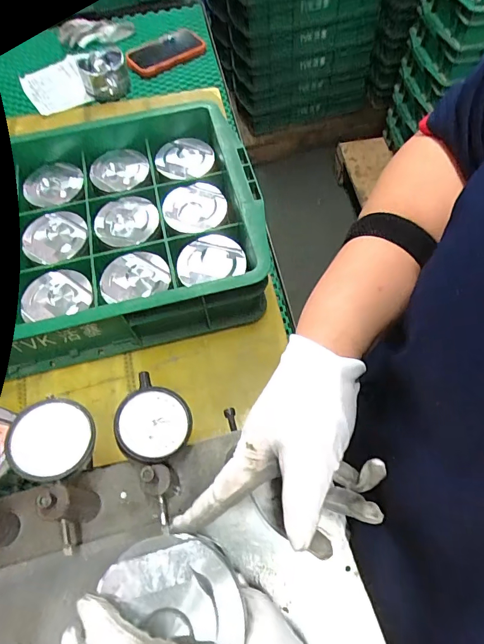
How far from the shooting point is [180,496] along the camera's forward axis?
0.304 m

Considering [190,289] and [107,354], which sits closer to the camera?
[190,289]

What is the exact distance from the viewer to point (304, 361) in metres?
0.250

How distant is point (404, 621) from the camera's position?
0.229 metres

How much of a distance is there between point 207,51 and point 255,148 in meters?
0.938

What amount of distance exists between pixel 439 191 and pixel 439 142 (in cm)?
4.3

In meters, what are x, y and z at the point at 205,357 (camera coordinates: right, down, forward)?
(-0.046, 0.045, 0.511)

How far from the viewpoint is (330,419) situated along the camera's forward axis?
228 mm

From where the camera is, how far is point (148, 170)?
600mm

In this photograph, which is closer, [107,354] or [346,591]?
[346,591]

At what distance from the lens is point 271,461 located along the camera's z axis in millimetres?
245

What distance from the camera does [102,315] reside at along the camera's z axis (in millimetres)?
432

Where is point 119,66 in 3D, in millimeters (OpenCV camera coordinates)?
(-251, -527, 832)

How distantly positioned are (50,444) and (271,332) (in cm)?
30.5

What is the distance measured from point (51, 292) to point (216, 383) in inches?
8.96

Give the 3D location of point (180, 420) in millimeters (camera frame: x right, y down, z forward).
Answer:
(-47, 74, 305)

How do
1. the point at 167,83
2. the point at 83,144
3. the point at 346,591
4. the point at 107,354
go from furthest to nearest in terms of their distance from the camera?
the point at 167,83
the point at 83,144
the point at 107,354
the point at 346,591

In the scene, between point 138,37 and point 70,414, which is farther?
point 138,37

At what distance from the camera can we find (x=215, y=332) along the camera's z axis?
1.711 feet

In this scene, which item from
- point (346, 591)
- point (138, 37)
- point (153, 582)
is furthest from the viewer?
point (138, 37)

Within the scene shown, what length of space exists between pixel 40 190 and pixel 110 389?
31.2 centimetres

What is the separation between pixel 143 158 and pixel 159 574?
55.0cm

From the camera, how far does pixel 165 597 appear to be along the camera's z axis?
21.9cm
